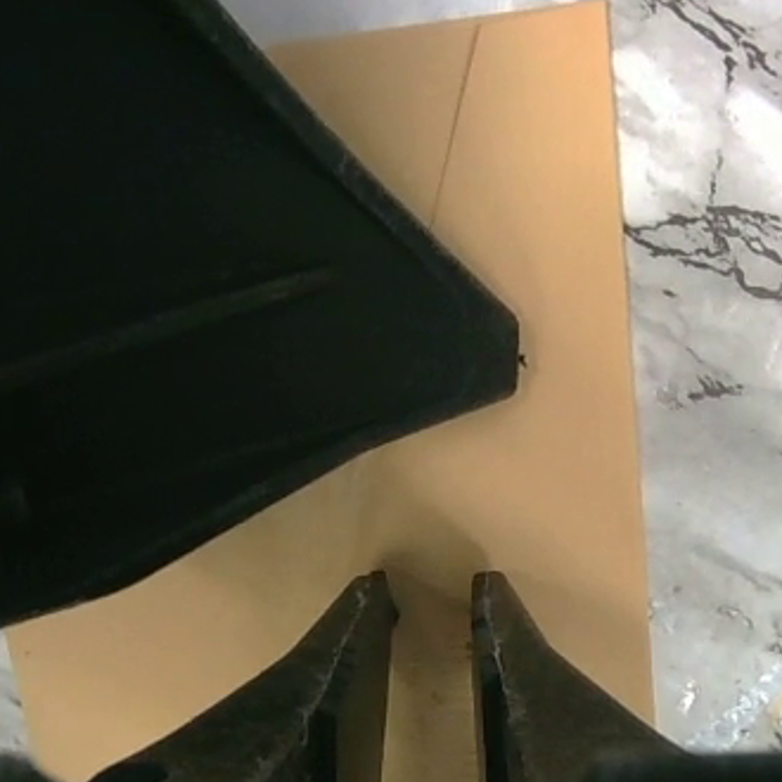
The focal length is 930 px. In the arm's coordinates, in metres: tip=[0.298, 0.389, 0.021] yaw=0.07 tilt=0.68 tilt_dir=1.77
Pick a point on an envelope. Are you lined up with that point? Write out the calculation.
Envelope: at (553, 254)
Going straight down, the gripper lands at: (432, 586)
Error right in the image ≈ 0.020 m
Error up in the image ≈ 0.053 m
Image right, in the arm's axes = (cos(yaw), sin(yaw)) = (cos(0.07), sin(0.07)) = (0.998, 0.070)
Image up, in the arm's axes = (-sin(yaw), cos(yaw)) = (-0.070, 0.998)
Move = error right · image right + error up · image up = 0.020 · (0.998, 0.070) + 0.053 · (-0.070, 0.998) = (0.016, 0.054) m
New position = tip + move = (0.298, 0.389) + (0.016, 0.054) = (0.314, 0.443) m
Distance to move = √(0.016² + 0.054²) = 0.056 m
Lined up (within 0.02 m)? 0.056 ≥ 0.02, so no
